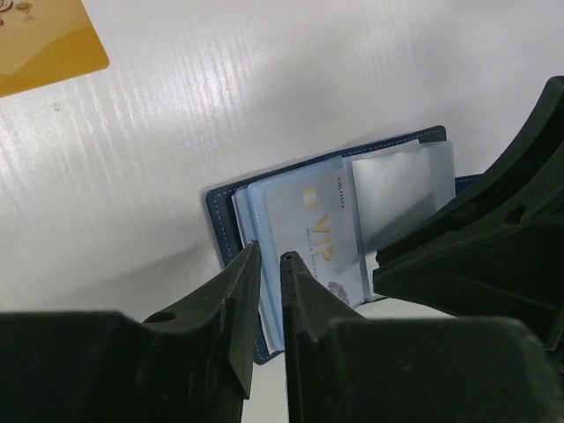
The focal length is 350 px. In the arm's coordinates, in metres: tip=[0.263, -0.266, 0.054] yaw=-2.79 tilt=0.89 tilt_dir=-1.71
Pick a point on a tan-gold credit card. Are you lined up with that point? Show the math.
Tan-gold credit card: at (49, 41)
Where the gripper would land if lowered straight down: (237, 244)
Gap right in the image ≈ -0.075 m
Gap up in the image ≈ 0.088 m
Image right, in the arm's axes = (cos(yaw), sin(yaw)) = (cos(-2.79), sin(-2.79)) = (-0.939, -0.344)
Image up, in the arm's axes = (-sin(yaw), cos(yaw)) = (0.344, -0.939)
Move = gap right × image right + gap up × image up = -0.075 × (-0.939, -0.344) + 0.088 × (0.344, -0.939) = (0.101, -0.057) m
New position = tip + move = (0.263, -0.266) + (0.101, -0.057) = (0.364, -0.323) m
Distance to move = √(0.101² + (-0.057)²) = 0.116 m
Lined up (within 0.02 m)? 0.116 ≥ 0.02, so no
